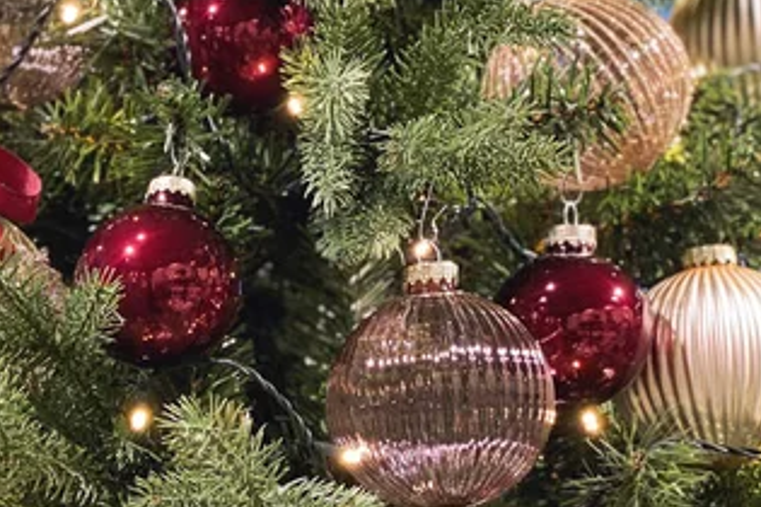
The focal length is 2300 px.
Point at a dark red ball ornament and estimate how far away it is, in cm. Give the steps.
Location: (165, 276)
Endpoints: (150, 184), (184, 356)
Span in pixels = sqrt((184 - 150)**2 + (356 - 184)**2) = 175 px
True span ~ 6.4 cm
Depth = focal length * true span / span in pixels = 2300 * 6.4 / 175 = 84.1 cm
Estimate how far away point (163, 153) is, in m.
0.897
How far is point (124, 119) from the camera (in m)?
0.902
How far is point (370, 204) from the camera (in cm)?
82.6
